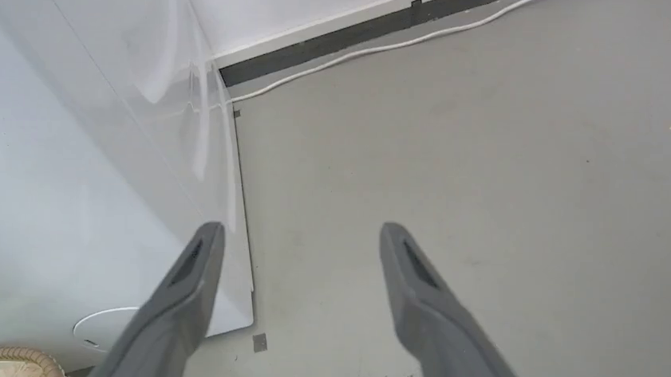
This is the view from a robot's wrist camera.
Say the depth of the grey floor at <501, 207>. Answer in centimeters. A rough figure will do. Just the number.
52
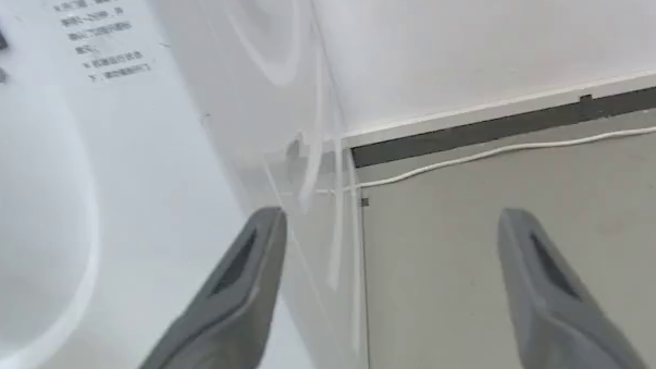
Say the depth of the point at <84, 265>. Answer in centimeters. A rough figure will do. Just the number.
35
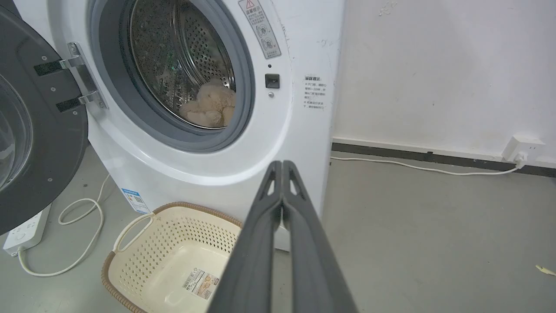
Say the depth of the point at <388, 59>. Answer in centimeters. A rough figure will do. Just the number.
71
